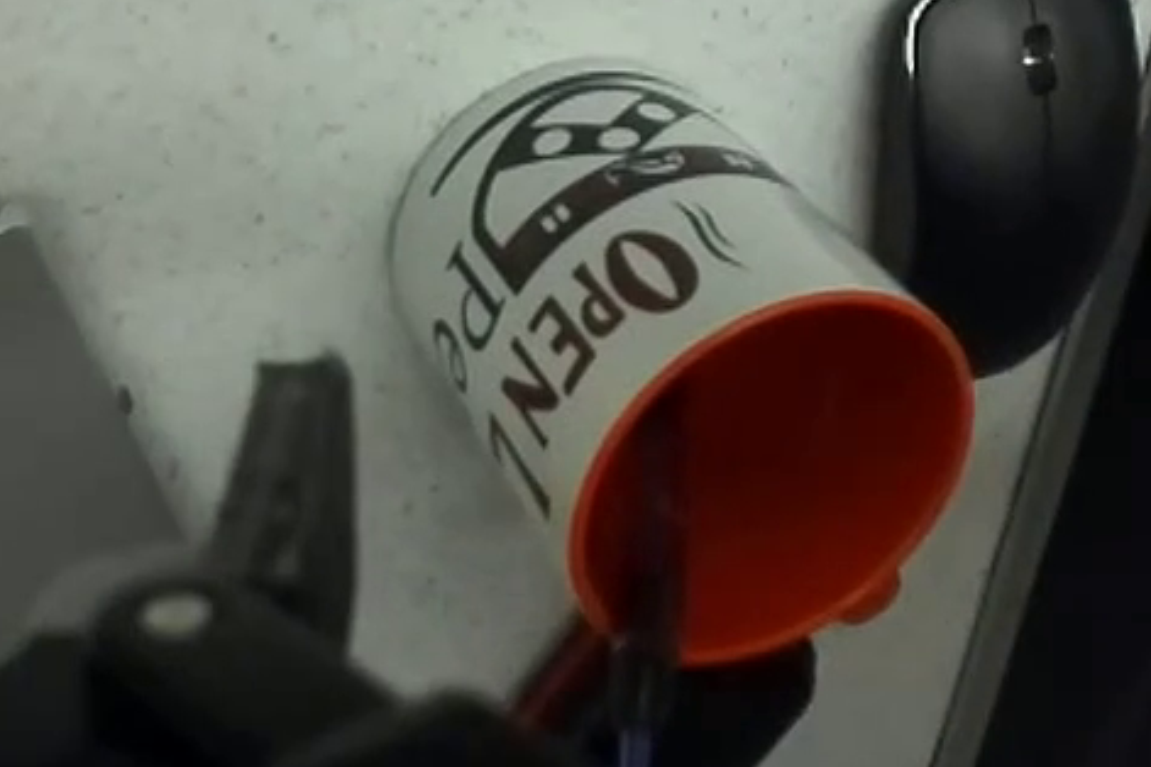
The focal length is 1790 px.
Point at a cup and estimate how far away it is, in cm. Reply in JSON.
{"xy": [634, 284], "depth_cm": 31.4}
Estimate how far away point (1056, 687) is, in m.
0.553
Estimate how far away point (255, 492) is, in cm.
13.4
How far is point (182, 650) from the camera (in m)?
0.112
